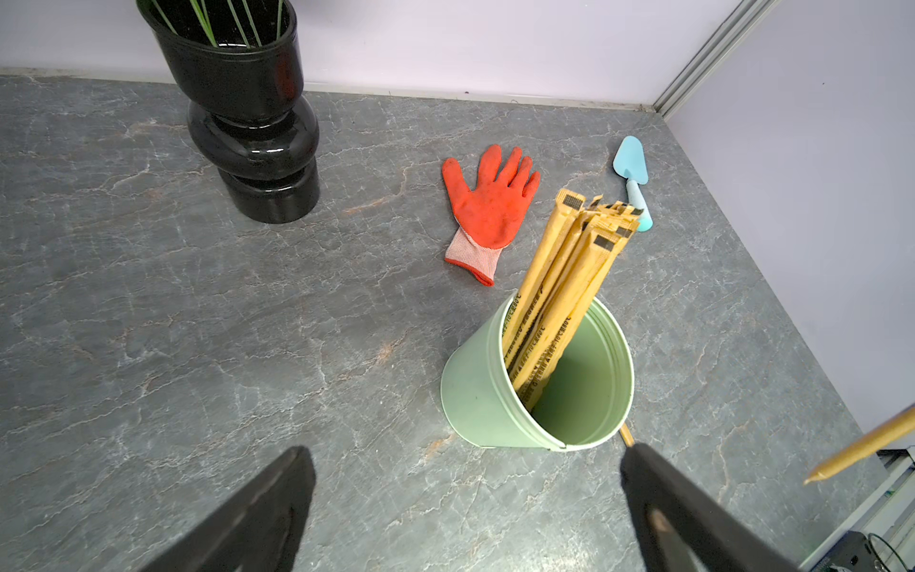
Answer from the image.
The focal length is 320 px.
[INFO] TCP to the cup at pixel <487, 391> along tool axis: 9.9cm
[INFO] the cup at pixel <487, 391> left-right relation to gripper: right
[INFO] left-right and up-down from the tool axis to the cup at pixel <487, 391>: right 1.8cm, down 7.1cm
